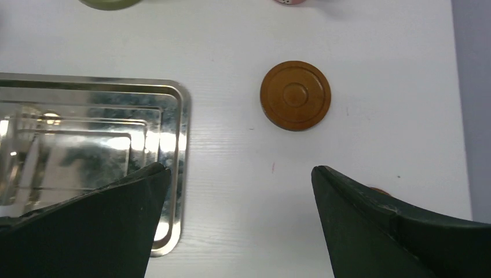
The width of the round coaster at [295, 90] is 107 mm.
Measured from the camera, the round coaster at [295, 90] is 385 mm away.
